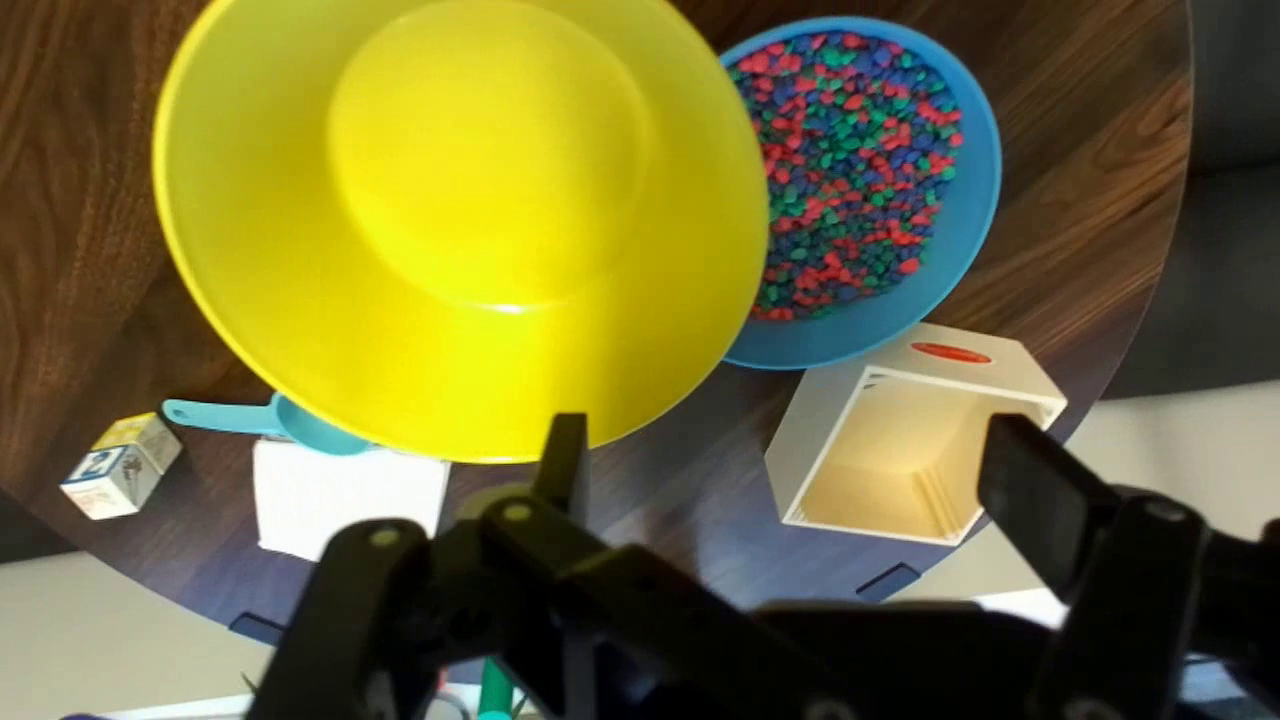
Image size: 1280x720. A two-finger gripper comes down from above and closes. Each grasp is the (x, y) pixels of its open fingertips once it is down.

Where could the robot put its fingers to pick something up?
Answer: [[67, 441], [177, 486]]

